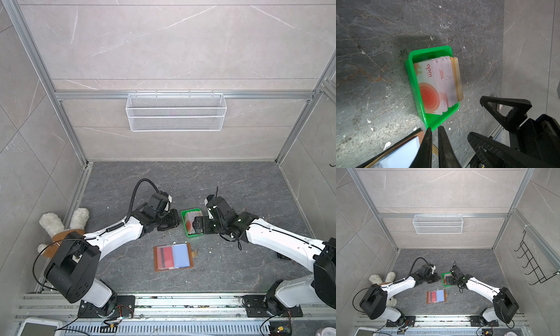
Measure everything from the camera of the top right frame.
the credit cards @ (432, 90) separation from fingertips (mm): 73
